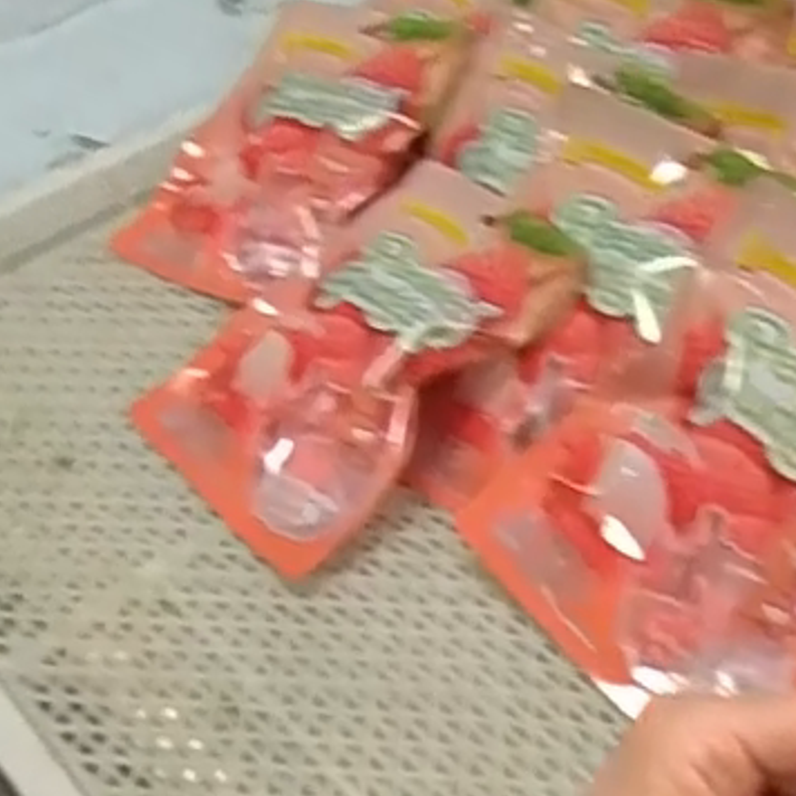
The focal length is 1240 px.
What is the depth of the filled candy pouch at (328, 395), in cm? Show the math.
Opposite edges: (211, 509), (526, 211)
True size ≈ 21.6 cm
Apparent size = √((526 - 211)² + (509 - 211)²) = 434 px
Distance = focal length × true size / apparent size = 1240 × 21.6 / 434 = 61.7 cm
